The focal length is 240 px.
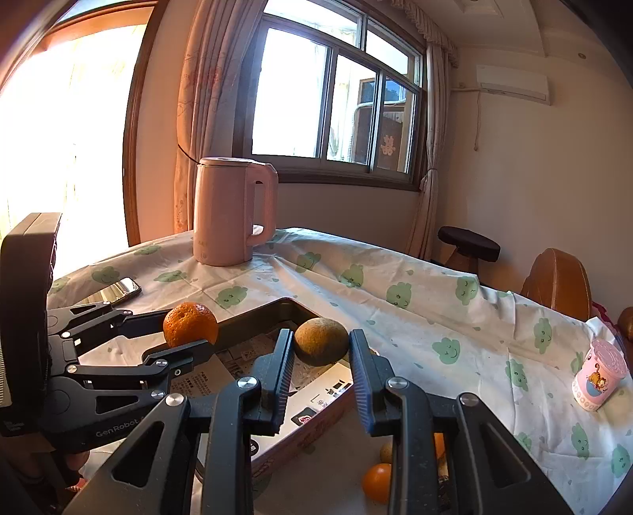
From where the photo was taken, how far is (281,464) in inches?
5.85

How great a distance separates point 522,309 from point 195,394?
495 millimetres

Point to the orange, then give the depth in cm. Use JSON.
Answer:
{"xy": [190, 323], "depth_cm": 15.6}

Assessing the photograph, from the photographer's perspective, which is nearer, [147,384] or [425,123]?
[147,384]

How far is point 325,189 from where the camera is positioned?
1464 millimetres

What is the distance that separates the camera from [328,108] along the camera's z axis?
4.256 ft

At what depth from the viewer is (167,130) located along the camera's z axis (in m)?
0.76

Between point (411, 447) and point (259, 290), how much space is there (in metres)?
0.37

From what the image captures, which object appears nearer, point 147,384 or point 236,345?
point 147,384

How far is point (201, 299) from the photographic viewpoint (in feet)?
1.14

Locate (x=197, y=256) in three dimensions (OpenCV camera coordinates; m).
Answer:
(-0.259, -0.035, 0.469)

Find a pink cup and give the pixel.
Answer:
[599,372]

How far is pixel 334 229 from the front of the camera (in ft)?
5.39

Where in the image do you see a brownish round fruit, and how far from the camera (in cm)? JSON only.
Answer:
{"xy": [321, 340], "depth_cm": 10.8}

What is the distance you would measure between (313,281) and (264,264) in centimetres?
12.0

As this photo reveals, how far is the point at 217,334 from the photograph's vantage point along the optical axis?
0.564ft

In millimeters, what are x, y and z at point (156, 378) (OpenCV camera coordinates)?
(-93, 60, 106)

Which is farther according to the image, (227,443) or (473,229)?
(473,229)

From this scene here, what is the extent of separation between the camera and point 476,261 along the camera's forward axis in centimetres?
176.8

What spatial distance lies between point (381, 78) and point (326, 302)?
194.7 centimetres
